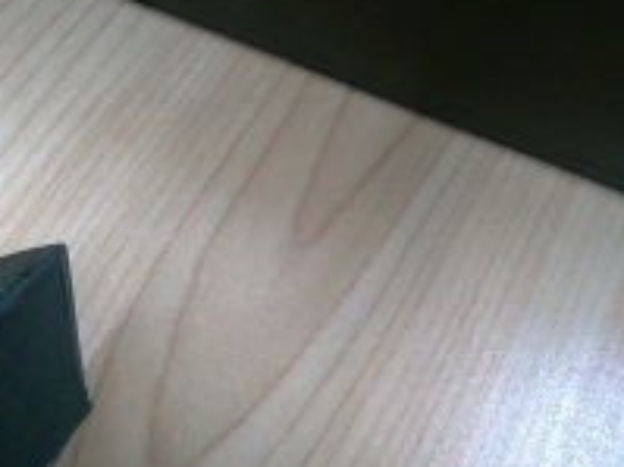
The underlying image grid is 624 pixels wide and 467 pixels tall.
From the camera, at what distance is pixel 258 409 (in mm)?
94

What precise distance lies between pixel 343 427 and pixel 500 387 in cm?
2.3

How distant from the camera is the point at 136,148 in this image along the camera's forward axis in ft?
0.38

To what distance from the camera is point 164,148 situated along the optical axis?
0.11 metres

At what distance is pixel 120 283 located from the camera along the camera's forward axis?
103mm

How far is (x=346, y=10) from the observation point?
102 millimetres

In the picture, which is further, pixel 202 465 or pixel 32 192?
pixel 32 192

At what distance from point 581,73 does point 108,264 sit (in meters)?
0.07

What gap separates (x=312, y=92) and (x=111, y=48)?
0.122 ft

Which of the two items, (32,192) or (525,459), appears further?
(32,192)

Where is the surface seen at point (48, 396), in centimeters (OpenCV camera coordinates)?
(-3.0, 1.8, 7.8)

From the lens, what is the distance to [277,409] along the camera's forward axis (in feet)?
0.31

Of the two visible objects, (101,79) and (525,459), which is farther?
(101,79)

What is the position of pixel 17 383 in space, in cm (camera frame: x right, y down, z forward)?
(-3.1, 1.6, 7.2)

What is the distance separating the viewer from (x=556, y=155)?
10.6 centimetres

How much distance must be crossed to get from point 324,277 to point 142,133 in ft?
0.13

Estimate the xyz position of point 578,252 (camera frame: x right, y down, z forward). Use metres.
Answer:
(0.041, 0.003, 0.103)

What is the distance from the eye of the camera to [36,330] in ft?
0.25

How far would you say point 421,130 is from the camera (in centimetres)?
11.4

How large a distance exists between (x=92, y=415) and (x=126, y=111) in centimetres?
5.1

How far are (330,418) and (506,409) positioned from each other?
2.4 cm
